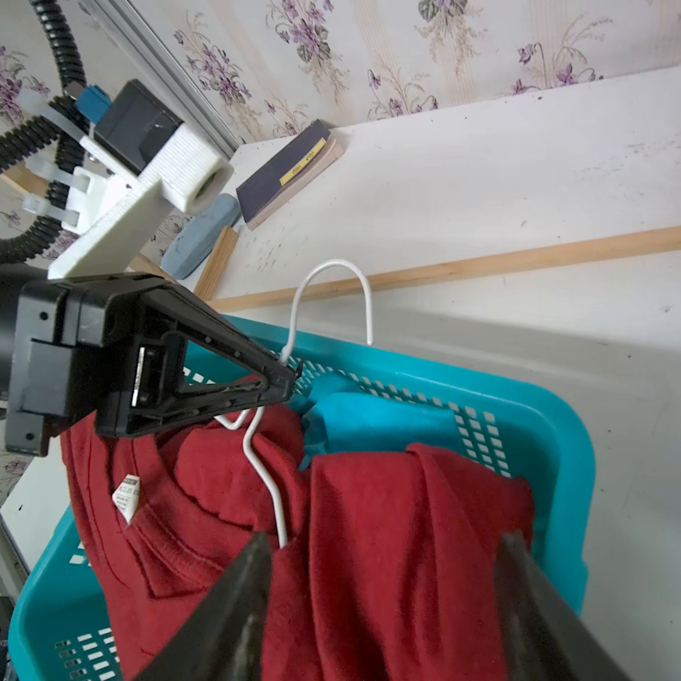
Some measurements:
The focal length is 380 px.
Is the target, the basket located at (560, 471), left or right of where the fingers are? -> right
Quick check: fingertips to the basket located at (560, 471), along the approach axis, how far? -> approx. 6.0 centimetres
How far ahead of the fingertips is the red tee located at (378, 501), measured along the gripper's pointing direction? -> approx. 5.9 centimetres
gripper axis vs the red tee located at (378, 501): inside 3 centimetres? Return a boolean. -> false
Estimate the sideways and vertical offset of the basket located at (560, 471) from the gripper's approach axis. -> right: 7.7 centimetres, then down: 3.3 centimetres
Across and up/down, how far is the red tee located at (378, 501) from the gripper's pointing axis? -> left: 0.1 centimetres, then down: 4.9 centimetres
